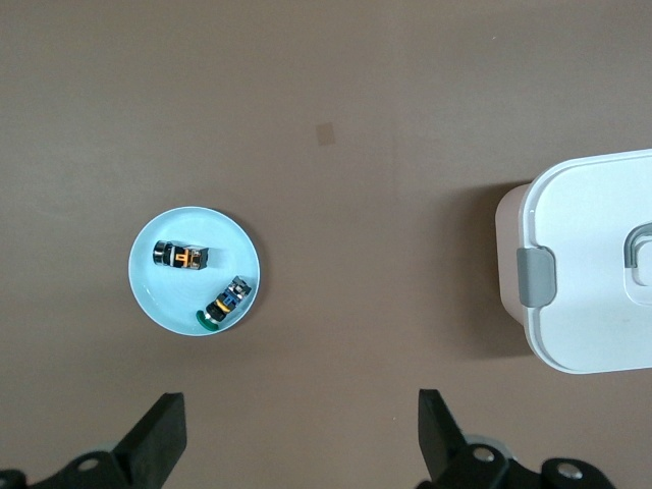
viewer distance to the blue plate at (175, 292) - 574 millimetres
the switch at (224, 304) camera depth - 539 millimetres
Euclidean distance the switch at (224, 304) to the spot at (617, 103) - 610 millimetres
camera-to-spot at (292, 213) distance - 561 millimetres
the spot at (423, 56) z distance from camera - 537 millimetres
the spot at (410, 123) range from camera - 547 millimetres
